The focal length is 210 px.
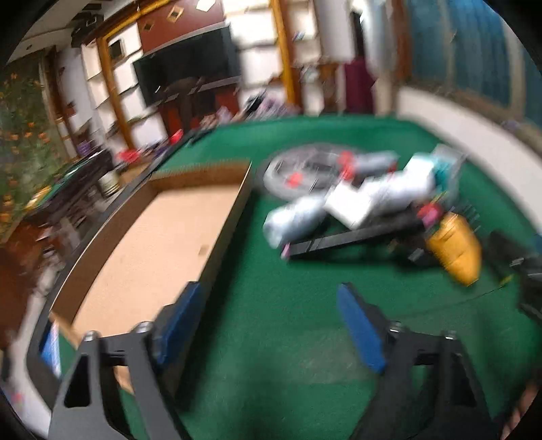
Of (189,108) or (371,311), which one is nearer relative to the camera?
(371,311)

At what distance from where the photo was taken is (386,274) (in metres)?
0.16

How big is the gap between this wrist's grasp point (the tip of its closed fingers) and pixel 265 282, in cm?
4.8

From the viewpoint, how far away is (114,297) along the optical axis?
183mm

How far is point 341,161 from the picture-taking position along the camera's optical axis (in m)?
0.31

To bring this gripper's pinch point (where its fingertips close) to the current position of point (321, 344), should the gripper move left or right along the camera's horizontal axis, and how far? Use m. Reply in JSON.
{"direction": "right", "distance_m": 0.036}

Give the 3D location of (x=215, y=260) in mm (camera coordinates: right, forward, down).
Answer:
(-48, 175, 28)

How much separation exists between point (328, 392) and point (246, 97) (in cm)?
246.1

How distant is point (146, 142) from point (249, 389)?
309.1cm

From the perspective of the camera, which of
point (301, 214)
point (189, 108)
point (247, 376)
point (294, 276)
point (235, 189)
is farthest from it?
point (189, 108)

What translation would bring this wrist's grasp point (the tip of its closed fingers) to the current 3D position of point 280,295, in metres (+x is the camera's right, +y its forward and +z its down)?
(0.008, 0.034, 0.021)

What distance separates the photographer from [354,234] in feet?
0.56

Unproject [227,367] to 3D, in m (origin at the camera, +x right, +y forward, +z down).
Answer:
(-0.031, 0.124, 0.101)

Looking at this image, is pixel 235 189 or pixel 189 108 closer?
pixel 235 189

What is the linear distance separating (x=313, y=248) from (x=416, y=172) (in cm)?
14.4

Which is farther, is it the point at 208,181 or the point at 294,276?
the point at 208,181

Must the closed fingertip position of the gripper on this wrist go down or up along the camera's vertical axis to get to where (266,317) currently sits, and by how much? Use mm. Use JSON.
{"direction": "down", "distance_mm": 35}

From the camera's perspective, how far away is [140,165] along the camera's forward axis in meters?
2.09

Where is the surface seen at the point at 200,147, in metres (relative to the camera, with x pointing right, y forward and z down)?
(-0.184, 0.499, -0.212)

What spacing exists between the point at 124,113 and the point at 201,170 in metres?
2.89

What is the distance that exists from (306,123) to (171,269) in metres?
0.51

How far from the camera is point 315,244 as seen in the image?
18.3 cm

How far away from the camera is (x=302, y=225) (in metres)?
0.20

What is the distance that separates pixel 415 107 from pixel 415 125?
4.427 ft

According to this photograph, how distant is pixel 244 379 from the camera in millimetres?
116

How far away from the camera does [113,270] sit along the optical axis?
215mm

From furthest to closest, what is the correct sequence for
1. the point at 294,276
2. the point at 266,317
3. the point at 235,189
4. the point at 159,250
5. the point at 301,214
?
the point at 235,189, the point at 159,250, the point at 301,214, the point at 294,276, the point at 266,317
